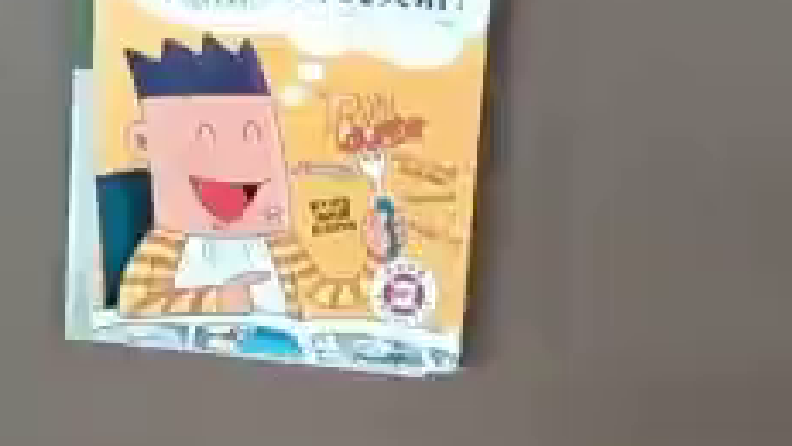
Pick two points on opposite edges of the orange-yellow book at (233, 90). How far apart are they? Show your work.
Physical size ≈ 18.7 cm
Edges: (72, 79), (485, 109)
Size in the image = √((485 - 72)² + (109 - 79)²) = 414 px
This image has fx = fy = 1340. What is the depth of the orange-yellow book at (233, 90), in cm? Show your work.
Distance = focal length · physical size / size in the image = 1340 · 18.7 / 414 = 60.5 cm
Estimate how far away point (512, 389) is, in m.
0.65
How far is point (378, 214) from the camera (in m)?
0.61
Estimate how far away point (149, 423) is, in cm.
66.0
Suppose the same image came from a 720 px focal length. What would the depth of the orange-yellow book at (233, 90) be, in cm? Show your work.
Distance = focal length · physical size / size in the image = 720 · 18.7 / 414 = 32.5 cm
